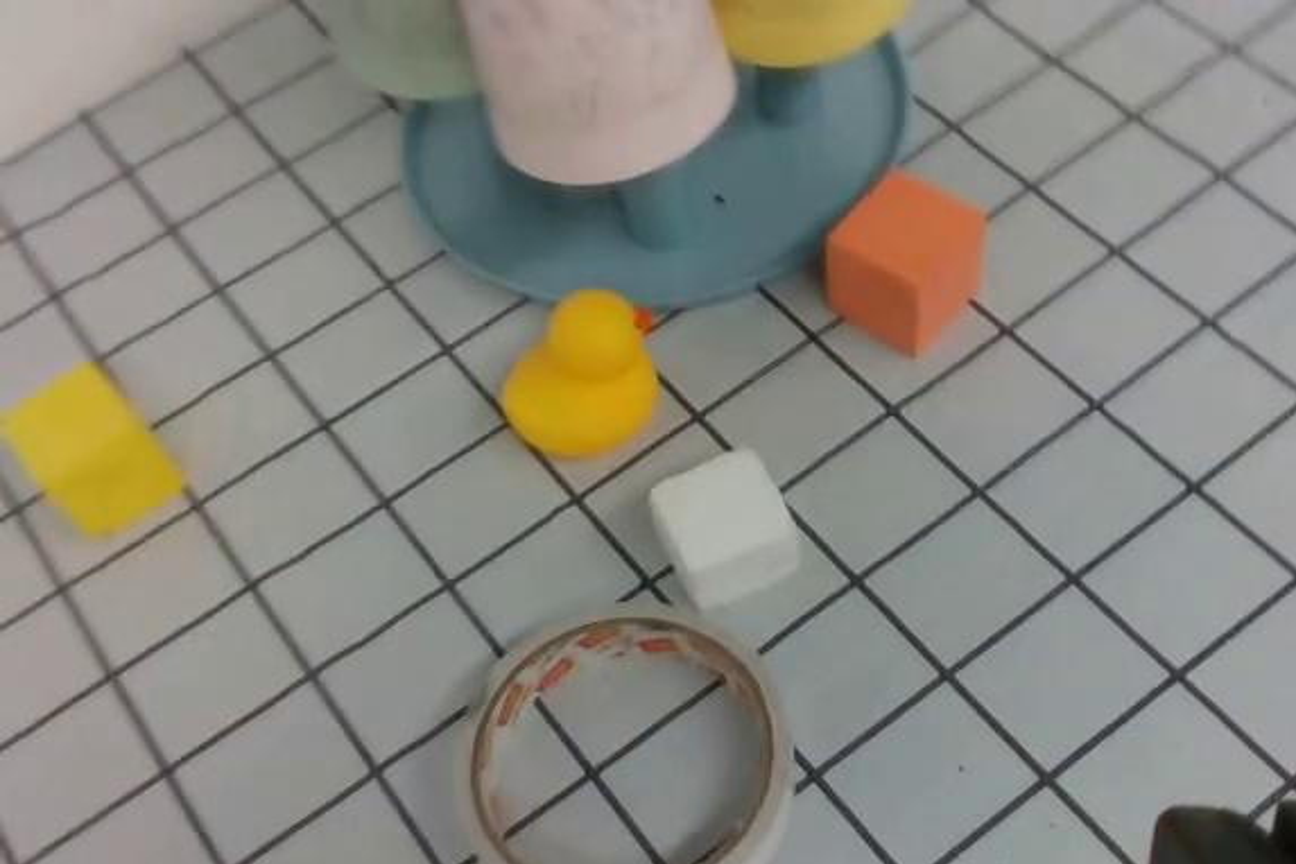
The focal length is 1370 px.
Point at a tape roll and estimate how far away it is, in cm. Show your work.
Position in the image: (555, 654)
Endpoints: (462, 771), (790, 771)
Size in the image = 790 − 462 = 328 px
Real size ≈ 8.9 cm
Depth = focal length × real size ÷ size in the image = 1370 × 8.9 ÷ 328 = 37.2 cm
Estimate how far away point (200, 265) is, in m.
0.508
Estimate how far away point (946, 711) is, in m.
0.386
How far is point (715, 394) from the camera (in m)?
0.453
